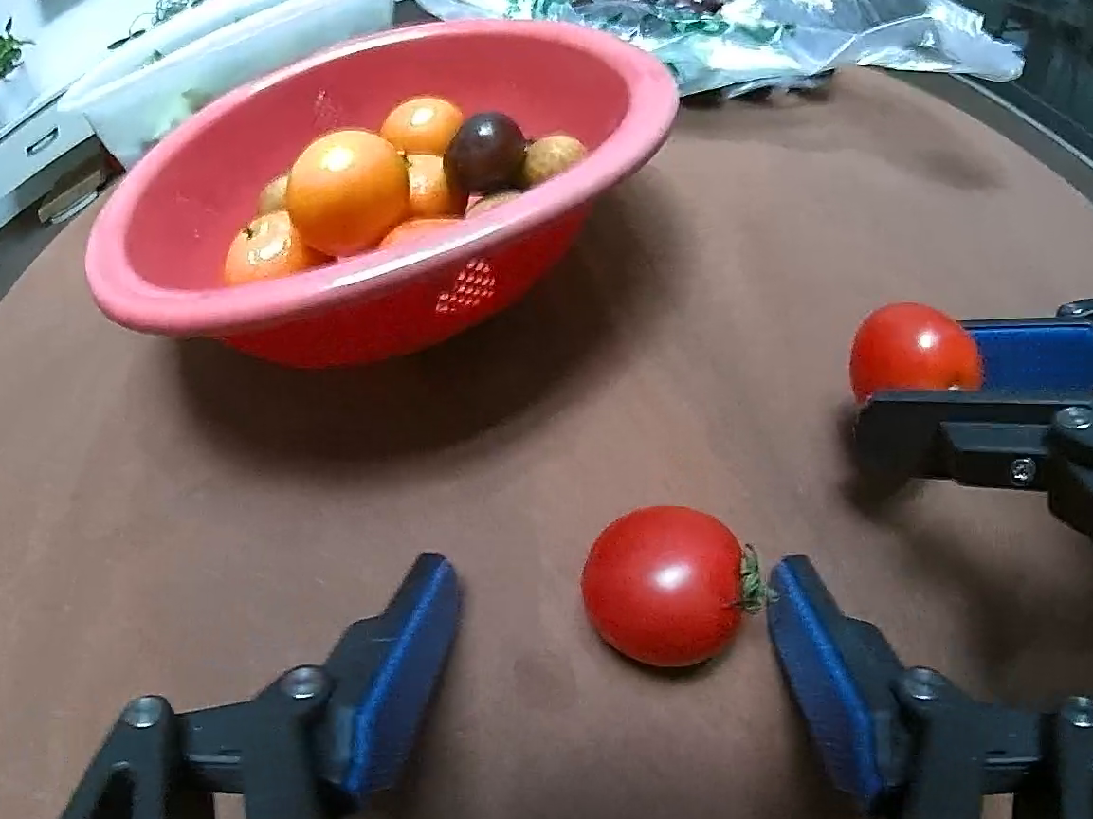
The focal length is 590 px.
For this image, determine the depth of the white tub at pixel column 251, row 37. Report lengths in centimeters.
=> Maybe 19.4 centimeters.
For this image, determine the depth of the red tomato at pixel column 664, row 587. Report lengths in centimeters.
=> Maybe 11.4 centimeters.
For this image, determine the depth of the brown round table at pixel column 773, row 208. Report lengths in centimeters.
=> Maybe 25.0 centimeters.
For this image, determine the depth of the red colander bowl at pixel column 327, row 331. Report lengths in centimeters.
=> Maybe 13.7 centimeters.
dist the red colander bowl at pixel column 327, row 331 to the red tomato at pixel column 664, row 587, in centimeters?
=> Best guess: 10.3 centimeters.
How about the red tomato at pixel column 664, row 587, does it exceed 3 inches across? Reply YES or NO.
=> NO
